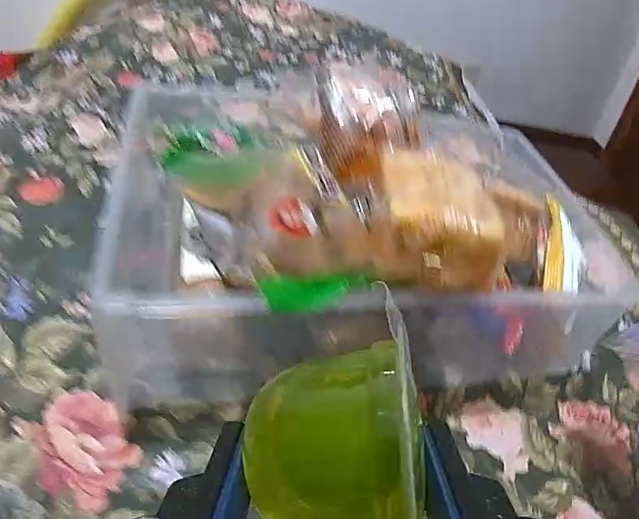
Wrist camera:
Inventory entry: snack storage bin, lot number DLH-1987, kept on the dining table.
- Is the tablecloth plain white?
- No, it has a floral pattern on a dark background.
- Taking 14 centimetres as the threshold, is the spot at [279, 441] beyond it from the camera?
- no
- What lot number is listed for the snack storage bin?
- The lot number listed is DLH-1987.
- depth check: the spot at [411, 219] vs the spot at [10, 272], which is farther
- the spot at [10, 272]
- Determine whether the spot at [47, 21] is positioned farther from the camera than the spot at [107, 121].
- yes
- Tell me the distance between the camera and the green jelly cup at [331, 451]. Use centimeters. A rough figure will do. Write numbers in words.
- ten centimetres
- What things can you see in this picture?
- There is a clear plastic box of wrapped snacks, a green jelly cup, a gripper and a floral tablecloth.
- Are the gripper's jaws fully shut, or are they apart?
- Open, around the green cup
